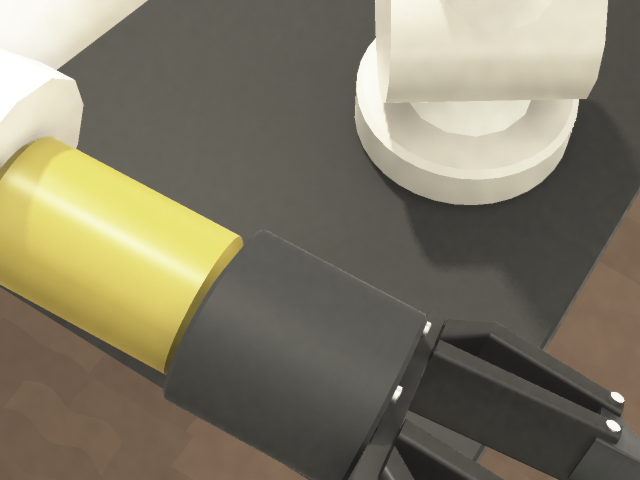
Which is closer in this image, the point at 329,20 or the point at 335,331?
the point at 335,331

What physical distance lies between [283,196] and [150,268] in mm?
381

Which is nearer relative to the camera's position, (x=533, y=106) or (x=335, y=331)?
(x=335, y=331)

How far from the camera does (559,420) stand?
1.064 ft

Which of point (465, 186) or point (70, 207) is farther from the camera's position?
point (465, 186)

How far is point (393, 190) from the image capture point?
2.234ft

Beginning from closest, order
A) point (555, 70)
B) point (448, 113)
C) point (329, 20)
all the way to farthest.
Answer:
1. point (555, 70)
2. point (448, 113)
3. point (329, 20)

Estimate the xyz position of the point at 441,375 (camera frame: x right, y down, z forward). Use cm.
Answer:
(3.5, 3.9, 32.6)

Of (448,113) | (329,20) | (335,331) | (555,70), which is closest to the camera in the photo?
(335,331)

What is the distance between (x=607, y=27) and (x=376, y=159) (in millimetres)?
197

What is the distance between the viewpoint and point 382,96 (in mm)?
637

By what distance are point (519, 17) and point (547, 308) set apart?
0.170m

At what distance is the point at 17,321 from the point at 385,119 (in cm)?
114.5

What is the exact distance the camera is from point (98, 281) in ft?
0.984

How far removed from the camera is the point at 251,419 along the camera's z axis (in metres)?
0.293

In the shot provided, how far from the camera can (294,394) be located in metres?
0.287

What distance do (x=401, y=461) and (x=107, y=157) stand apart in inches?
17.75

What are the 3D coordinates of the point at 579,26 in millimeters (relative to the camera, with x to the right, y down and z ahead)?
(134, -110, 579)

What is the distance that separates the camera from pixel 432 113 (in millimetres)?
656

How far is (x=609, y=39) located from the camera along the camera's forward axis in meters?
0.746

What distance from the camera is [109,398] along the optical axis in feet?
5.304

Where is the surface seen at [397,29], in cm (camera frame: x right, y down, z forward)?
(4.0, -10.8, 57.7)

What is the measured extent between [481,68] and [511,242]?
120 millimetres
